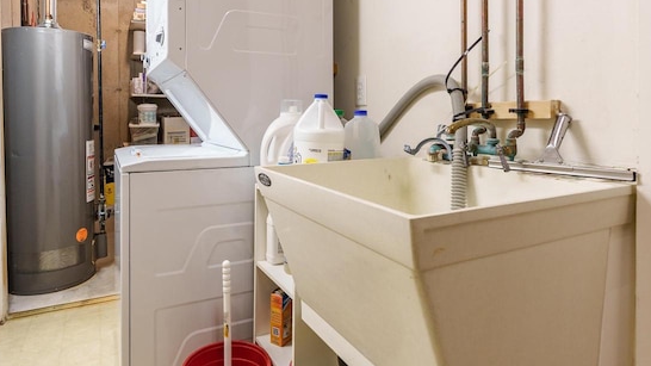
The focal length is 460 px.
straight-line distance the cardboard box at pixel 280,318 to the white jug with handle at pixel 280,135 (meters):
0.64
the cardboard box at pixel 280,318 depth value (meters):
1.62
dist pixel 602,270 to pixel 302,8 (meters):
1.28
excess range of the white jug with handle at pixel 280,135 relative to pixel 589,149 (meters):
0.48
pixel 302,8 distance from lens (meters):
1.80
